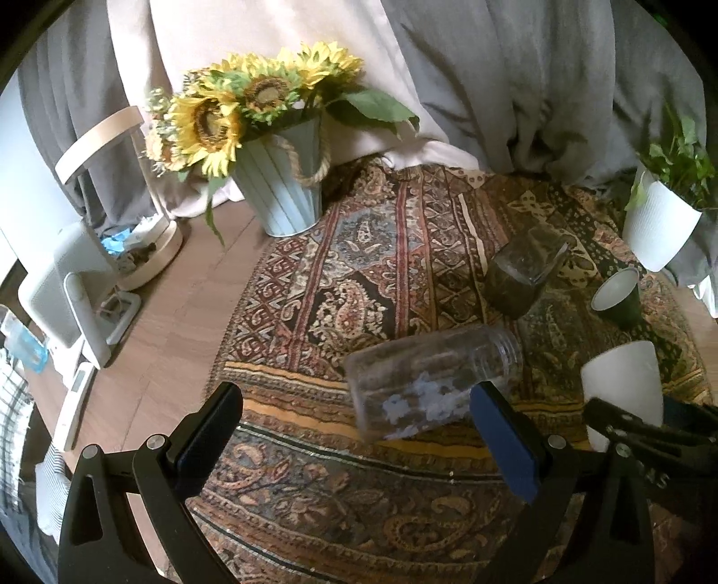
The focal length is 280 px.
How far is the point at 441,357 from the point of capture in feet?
0.551

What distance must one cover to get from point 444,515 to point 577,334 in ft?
0.737

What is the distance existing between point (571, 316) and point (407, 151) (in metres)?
0.371

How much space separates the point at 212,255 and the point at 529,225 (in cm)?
49.9

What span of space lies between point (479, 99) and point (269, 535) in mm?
554

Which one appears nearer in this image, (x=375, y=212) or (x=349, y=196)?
(x=375, y=212)

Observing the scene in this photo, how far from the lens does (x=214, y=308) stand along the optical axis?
32.1cm

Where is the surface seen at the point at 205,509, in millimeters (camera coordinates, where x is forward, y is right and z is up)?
(166, -133, -181)

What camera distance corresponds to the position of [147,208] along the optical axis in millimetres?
531

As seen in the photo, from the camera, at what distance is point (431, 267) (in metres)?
0.313

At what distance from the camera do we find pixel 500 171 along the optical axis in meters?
0.390

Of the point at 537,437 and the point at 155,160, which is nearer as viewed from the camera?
the point at 537,437

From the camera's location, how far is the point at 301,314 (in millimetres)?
293

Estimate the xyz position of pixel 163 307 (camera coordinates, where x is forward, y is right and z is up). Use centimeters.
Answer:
(34.3, -29.1, -0.3)

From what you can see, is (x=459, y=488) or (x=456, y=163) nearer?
(x=459, y=488)

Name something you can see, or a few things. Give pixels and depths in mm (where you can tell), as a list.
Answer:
- patterned cloth (359, 494): 173 mm
- clear plastic jar (431, 382)

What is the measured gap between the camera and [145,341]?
30.5 cm

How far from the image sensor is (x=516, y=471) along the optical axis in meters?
0.063
